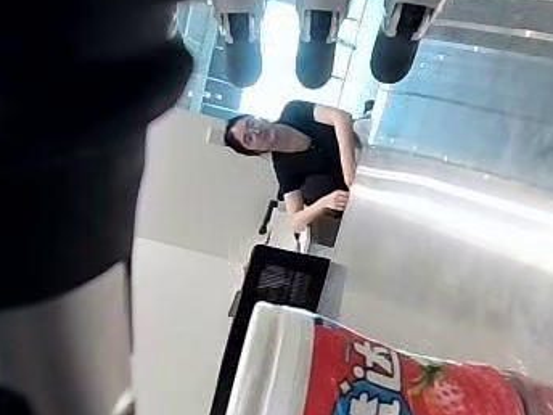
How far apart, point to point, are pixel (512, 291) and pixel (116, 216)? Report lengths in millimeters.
213
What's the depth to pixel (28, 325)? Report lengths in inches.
2.5
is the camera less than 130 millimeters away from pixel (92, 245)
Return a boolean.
True
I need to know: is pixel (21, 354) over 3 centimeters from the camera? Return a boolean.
True
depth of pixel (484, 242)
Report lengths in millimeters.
266
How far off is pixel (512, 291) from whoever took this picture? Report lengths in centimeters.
23.1
